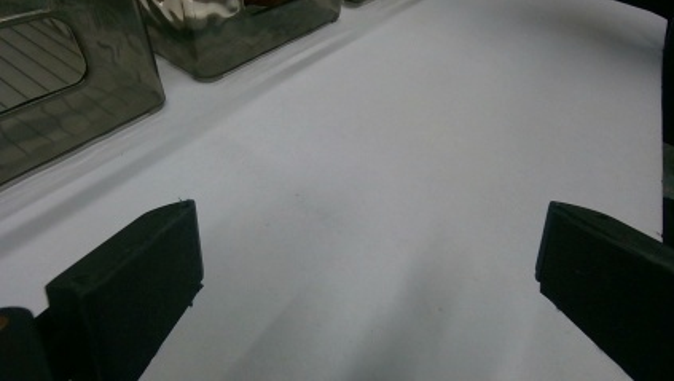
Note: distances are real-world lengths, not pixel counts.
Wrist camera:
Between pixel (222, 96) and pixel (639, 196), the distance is 0.257 m.
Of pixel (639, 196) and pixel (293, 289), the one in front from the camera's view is pixel (293, 289).
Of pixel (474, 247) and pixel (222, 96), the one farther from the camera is pixel (222, 96).
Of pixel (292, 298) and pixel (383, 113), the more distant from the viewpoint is pixel (383, 113).
